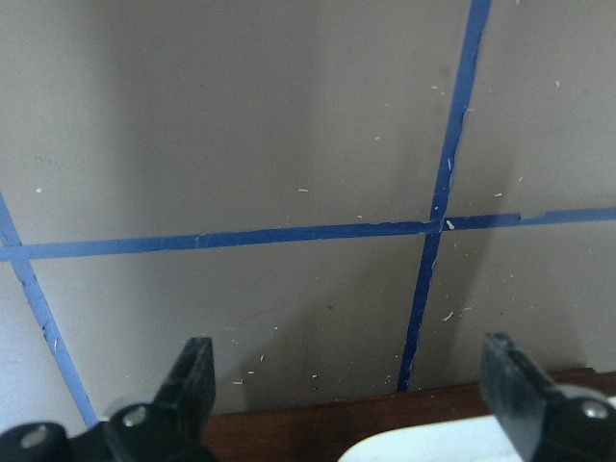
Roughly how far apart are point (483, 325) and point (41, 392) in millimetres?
314

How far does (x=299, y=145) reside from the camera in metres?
0.233

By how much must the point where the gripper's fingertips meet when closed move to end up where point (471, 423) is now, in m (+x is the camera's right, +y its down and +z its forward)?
(0.034, 0.017, -0.029)

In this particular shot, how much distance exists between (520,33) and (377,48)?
0.070 metres

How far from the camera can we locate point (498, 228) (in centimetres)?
28.1

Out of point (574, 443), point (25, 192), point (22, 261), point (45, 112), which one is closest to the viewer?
point (574, 443)

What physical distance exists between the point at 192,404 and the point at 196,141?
5.56 inches

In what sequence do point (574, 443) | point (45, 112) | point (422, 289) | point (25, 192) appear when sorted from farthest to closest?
point (422, 289), point (25, 192), point (45, 112), point (574, 443)

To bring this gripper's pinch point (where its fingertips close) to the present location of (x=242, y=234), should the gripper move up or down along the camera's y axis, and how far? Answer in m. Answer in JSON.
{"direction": "up", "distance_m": 0.036}

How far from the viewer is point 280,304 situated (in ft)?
0.957

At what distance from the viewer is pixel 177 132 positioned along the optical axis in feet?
0.724

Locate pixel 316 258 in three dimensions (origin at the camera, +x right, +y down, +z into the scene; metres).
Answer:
(0.000, 0.017, 0.275)

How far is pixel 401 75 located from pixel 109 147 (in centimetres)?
14.7

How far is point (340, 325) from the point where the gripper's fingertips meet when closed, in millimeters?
153

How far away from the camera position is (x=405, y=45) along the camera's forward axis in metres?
0.212

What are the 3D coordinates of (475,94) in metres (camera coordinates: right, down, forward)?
(0.082, -0.069, 0.230)

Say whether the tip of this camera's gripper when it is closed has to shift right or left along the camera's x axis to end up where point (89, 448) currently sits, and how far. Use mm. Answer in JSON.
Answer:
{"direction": "left", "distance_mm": 60}

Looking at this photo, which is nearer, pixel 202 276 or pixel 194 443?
pixel 194 443

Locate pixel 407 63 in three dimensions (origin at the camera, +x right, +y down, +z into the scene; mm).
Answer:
(44, -81, 217)

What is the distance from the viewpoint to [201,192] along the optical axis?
0.240 meters

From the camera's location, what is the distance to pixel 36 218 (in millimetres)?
236

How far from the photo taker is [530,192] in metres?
0.269

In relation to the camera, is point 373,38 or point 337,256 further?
point 337,256

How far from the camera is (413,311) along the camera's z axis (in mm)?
311

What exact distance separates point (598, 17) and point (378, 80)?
0.110m

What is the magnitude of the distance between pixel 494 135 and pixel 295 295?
151mm

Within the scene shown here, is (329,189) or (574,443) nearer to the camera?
(574,443)
